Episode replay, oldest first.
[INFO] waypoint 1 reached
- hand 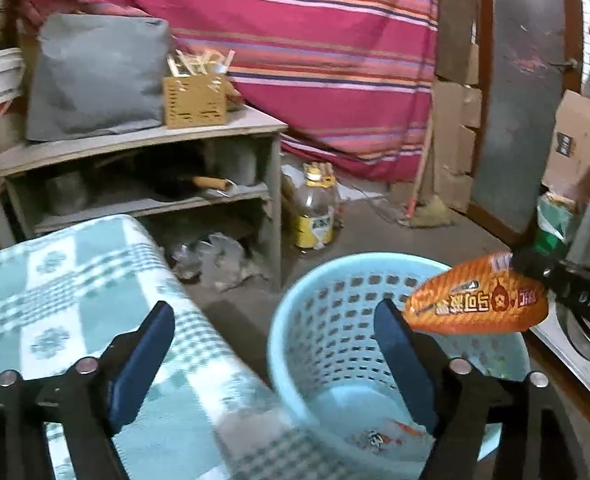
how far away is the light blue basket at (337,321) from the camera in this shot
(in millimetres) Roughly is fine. 367
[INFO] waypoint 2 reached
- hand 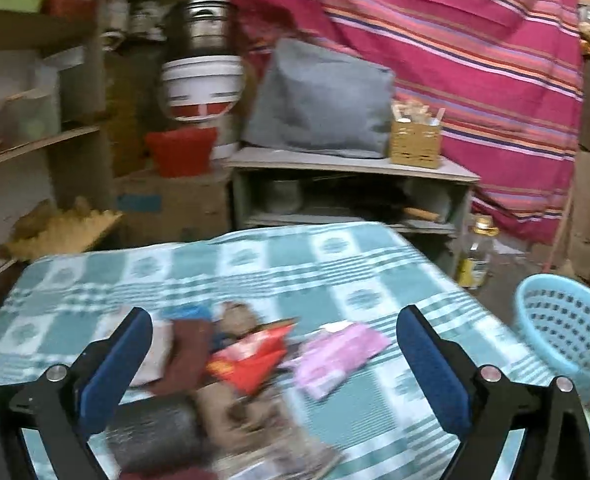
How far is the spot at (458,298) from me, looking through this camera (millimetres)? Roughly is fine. 393
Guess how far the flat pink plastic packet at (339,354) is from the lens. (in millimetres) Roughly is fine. 287
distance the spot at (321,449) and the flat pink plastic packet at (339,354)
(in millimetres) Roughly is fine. 103
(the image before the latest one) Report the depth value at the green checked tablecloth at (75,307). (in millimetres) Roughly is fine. 267
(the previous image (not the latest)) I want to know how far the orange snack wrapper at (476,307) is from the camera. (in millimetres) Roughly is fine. 209
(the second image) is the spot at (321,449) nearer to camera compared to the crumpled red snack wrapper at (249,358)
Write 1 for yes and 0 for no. 1
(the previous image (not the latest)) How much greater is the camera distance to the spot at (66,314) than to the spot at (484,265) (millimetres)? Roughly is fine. 40
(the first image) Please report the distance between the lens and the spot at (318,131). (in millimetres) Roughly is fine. 1188
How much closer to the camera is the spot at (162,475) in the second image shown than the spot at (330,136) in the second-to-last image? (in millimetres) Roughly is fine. 1061
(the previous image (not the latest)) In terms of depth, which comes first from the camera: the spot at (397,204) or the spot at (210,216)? spot at (210,216)
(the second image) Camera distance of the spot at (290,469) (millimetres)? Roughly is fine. 188
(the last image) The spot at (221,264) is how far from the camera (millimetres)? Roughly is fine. 477
